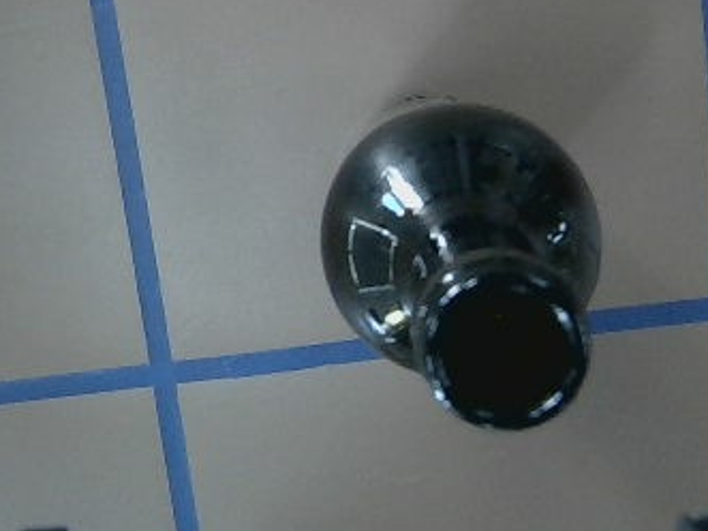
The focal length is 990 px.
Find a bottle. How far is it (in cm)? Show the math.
Position in the image: (490, 187)
Opposite edges: (393, 358), (562, 153)
Span in the image = sqrt((562 - 393)**2 + (358 - 153)**2) = 266 px
Physical span ~ 6.6 cm
Distance = focal length * physical span / span in the image = 990 * 6.6 / 266 = 24.6 cm
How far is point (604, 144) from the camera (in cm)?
39.7
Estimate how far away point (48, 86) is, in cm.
41.2
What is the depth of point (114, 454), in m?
0.431
